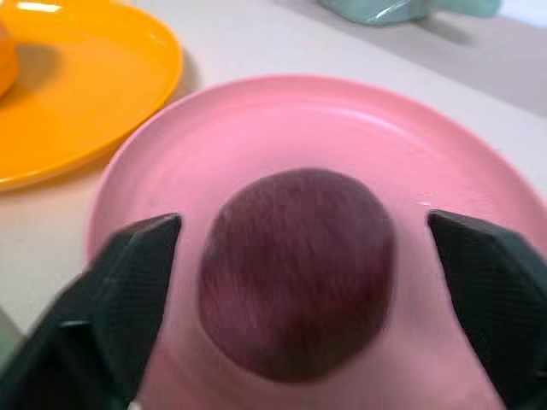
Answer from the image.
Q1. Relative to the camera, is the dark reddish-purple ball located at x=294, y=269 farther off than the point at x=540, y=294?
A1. Yes.

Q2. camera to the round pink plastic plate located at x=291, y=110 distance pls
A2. 21.2 cm.

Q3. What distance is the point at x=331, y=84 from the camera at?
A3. 21.6 cm.

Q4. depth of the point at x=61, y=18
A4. 25.4 cm.

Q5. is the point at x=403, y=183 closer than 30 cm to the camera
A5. Yes.

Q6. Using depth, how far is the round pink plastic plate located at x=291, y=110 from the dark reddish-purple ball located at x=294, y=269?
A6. 13.9 cm.

